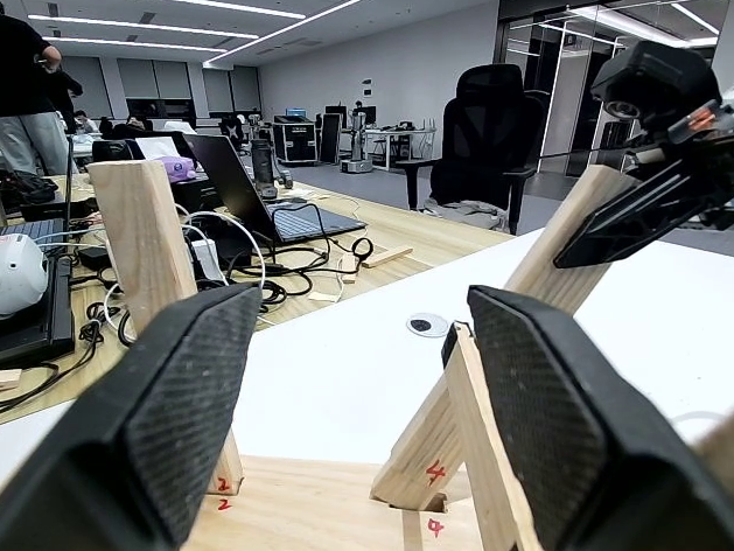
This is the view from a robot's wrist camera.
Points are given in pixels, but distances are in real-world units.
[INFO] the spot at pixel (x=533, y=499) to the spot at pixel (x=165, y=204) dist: 17.8 centimeters
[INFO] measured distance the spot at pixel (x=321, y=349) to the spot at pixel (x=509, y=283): 29.5 centimeters
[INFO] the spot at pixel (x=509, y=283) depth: 20.8 centimeters
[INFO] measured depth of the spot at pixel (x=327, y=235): 88.9 centimeters
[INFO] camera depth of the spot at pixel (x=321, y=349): 44.9 centimeters
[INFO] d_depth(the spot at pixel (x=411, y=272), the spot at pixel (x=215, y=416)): 60.8 centimeters
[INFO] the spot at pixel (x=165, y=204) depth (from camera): 16.7 centimeters
